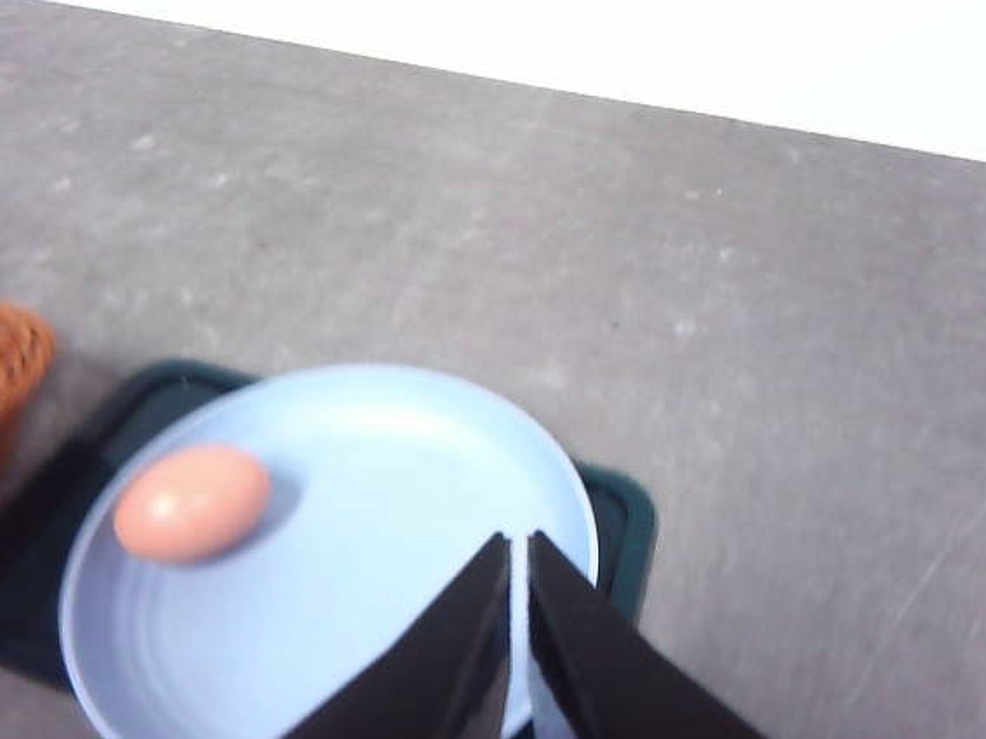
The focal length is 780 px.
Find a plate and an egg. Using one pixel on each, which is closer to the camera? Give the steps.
Plate: pixel (399, 463), depth ~ 36.2 cm
Egg: pixel (197, 499), depth ~ 30.2 cm
Compare the depths: 30.2 < 36.2
Closer to the camera: egg
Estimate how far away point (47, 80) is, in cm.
64.0
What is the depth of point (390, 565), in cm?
32.6
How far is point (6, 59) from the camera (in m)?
0.66
